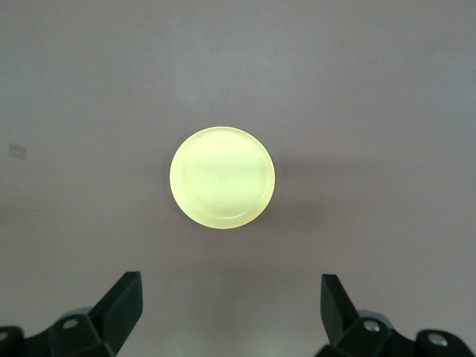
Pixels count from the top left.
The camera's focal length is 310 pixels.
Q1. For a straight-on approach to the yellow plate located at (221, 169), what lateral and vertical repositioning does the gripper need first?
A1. 4.4 cm to the left, 1.3 cm up.

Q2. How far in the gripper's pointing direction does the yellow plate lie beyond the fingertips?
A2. 39.4 cm.

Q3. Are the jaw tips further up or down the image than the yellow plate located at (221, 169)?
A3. Down.

